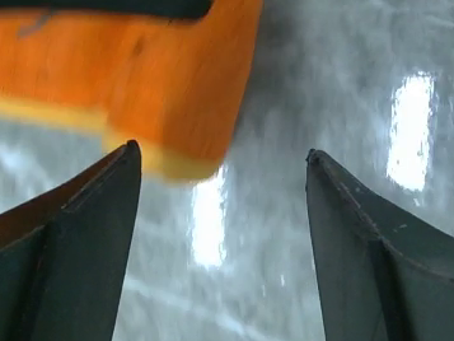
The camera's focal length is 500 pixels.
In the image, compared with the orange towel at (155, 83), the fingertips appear lower.
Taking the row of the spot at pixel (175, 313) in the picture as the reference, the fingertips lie above it.
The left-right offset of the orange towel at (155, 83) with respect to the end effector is 3 centimeters to the left.
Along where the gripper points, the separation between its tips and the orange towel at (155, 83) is 4 centimeters.
